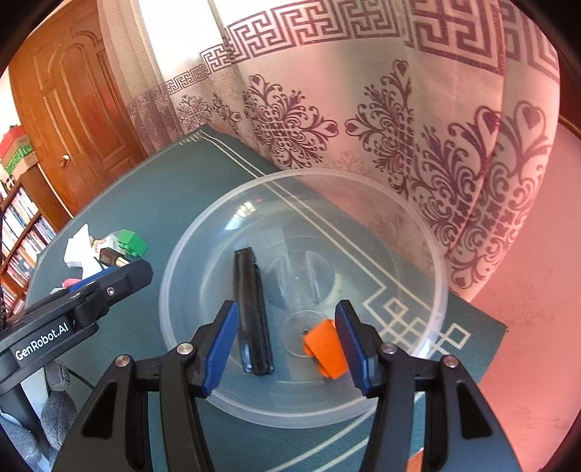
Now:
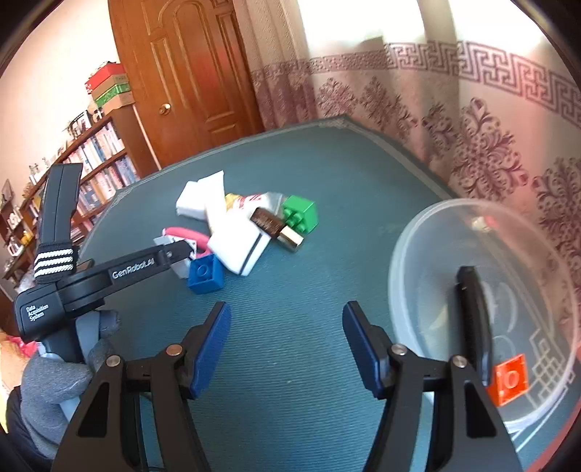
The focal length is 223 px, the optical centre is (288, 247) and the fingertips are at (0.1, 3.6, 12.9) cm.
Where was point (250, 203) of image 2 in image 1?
[99, 246]
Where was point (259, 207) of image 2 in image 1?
[102, 248]
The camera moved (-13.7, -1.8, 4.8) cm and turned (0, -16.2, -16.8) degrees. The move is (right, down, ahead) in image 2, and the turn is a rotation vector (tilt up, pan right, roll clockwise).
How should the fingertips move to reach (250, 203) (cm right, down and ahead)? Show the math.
Same point in image 1: (99, 246)
Lens distortion: too large to triangulate
Estimated depth ~ 24.7 cm
Right of the camera ~ -4.3 cm
Down from the camera ~ -5.1 cm
Offset = (right, down, depth) - fingertips = (-4.3, -5.1, 24.7) - (0.1, 3.6, 12.9) = (-4.4, -8.7, 11.8) cm
Between the fingers? no
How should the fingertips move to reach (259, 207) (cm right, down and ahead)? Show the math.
Same point in image 1: (102, 248)
Lens distortion: too large to triangulate
Estimated depth ~ 22.9 cm
Right of the camera = (x - centre x) * depth / focal length = (259 - 288) * 22.9 / 223 = -3.0 cm
Down from the camera = (y - centre y) * depth / focal length = (207 - 247) * 22.9 / 223 = -4.1 cm
Offset = (right, down, depth) - fingertips = (-3.0, -4.1, 22.9) - (0.1, 3.6, 12.9) = (-3.1, -7.7, 10.0) cm
Between the fingers? no
